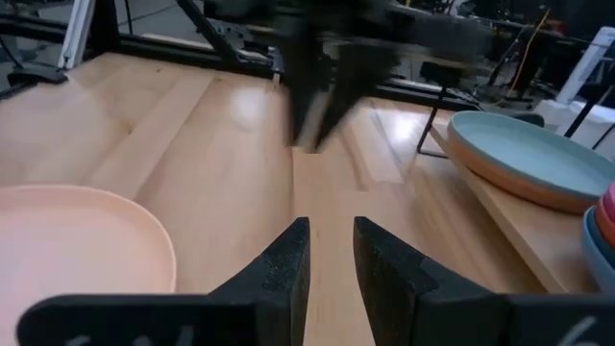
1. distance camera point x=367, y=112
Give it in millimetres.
544 mm, roughly.
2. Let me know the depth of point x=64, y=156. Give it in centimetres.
Maybe 28.6 cm.
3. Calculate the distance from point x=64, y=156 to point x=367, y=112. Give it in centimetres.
Around 42.9 cm, point to point.
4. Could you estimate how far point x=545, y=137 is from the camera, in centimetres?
Estimated at 39.1 cm.
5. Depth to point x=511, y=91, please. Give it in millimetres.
It's roughly 3565 mm from the lens.
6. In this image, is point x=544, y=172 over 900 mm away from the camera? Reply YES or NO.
NO
